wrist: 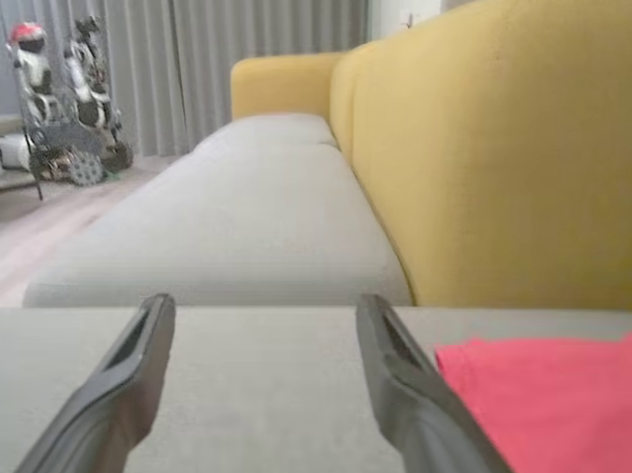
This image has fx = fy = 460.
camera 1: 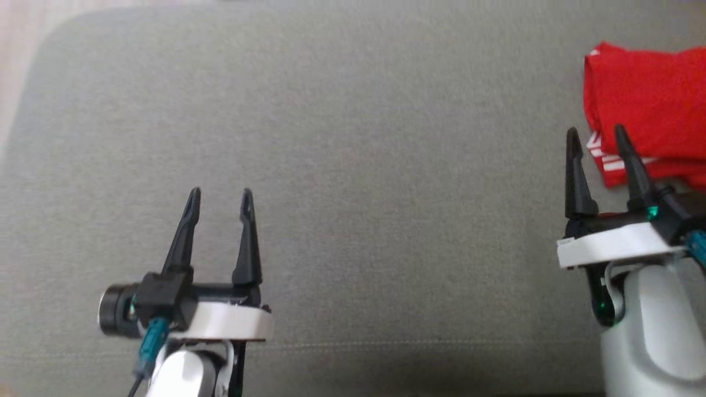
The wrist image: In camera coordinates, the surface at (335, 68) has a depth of 2.54 m.
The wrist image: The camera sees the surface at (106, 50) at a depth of 3.44 m.
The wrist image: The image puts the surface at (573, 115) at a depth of 0.50 m.
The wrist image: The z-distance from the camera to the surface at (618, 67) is 0.49 m.
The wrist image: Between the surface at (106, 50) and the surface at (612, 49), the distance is 3.71 m.
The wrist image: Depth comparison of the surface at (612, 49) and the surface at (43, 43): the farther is the surface at (43, 43).
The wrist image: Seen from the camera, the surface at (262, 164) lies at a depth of 1.22 m.
